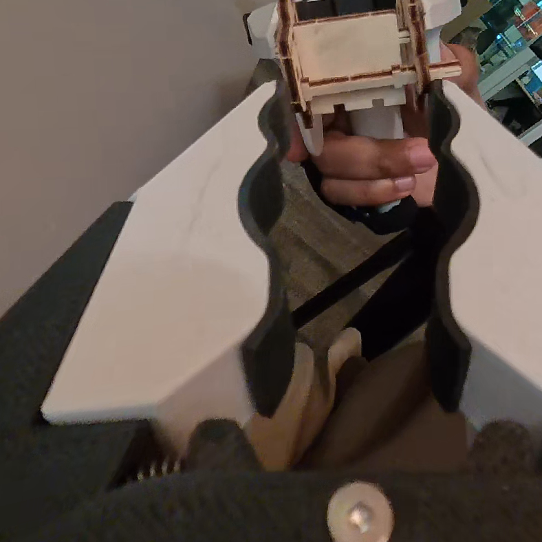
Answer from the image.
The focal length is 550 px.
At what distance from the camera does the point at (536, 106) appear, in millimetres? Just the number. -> 3777
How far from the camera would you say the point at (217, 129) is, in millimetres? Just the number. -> 111
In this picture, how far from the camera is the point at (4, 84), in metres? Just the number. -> 0.194
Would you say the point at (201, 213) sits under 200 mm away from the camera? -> yes
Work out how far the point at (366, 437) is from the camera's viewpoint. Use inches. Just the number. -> 10.5
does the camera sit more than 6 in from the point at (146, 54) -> yes
